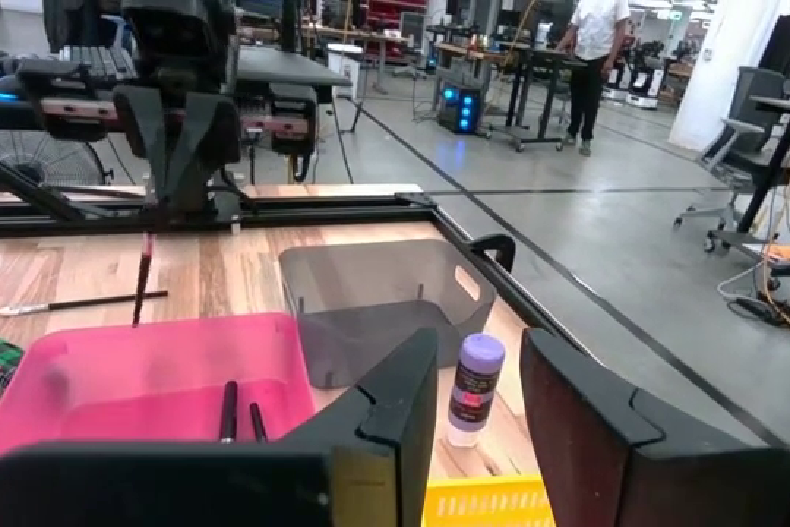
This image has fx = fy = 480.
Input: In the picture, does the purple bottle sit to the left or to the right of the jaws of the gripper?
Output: Right.
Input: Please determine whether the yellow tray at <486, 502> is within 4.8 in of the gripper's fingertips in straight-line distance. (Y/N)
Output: N.
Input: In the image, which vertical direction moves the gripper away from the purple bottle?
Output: Up.
